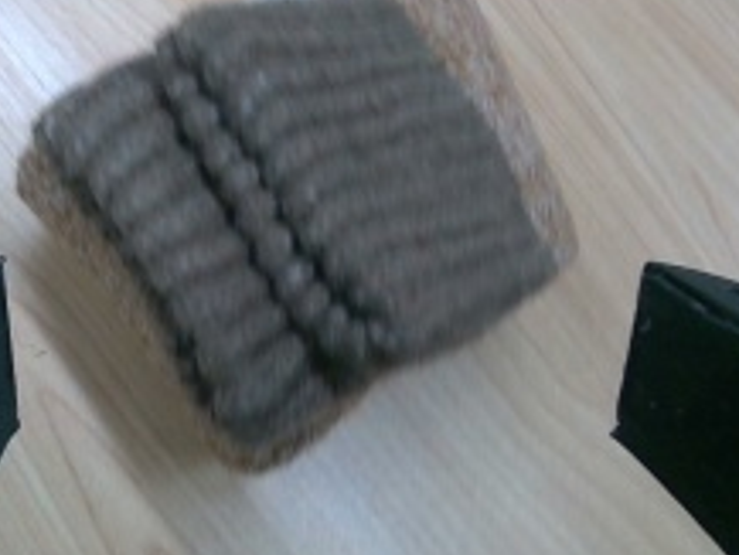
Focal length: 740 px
Report the depth value at the spot at pixel (488, 474). Measure in m.
0.227 m.
What's the range from the camera to the spot at pixel (318, 372)? Measure in m.
The camera is 0.145 m from the spot at pixel (318, 372).
Estimate the distance that separates the spot at pixel (97, 284) and the spot at pixel (243, 35). Measure in m.
Looks like 0.091 m.
